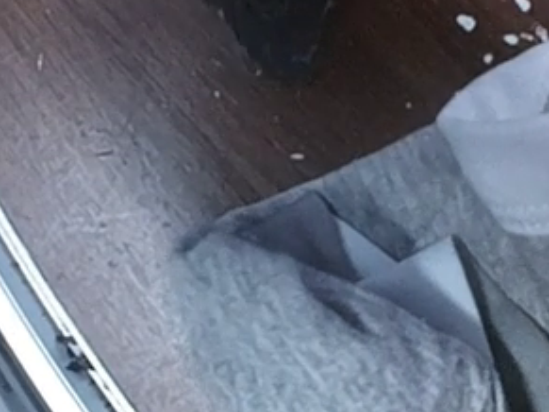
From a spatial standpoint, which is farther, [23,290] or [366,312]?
[23,290]

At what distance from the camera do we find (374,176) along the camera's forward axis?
117 millimetres

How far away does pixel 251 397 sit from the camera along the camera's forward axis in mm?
86

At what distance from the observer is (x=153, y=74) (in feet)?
0.445

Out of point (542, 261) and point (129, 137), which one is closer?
point (542, 261)

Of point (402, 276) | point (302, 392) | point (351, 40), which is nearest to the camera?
point (302, 392)

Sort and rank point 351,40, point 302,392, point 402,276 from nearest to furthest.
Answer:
point 302,392, point 402,276, point 351,40

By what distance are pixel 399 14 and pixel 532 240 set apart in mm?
59

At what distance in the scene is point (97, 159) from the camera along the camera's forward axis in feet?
0.445

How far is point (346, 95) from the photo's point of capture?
12.7cm

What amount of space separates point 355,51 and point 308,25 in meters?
0.015

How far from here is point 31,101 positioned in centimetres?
14.1

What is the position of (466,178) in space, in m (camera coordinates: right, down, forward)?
(0.032, -0.004, 0.104)

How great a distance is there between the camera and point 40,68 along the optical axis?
0.142 m

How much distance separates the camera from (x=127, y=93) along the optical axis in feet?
0.447

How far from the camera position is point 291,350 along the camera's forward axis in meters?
0.084

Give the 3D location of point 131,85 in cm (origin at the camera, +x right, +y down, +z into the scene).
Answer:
(-3.2, -2.6, 13.6)

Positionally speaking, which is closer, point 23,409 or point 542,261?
point 542,261

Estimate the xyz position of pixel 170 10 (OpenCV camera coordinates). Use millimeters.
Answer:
(-23, -43, 137)

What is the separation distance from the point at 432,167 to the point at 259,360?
0.047m

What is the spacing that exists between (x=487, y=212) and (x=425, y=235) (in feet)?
0.046

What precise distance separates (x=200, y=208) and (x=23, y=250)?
4.3cm

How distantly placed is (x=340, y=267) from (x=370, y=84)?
3.8 cm
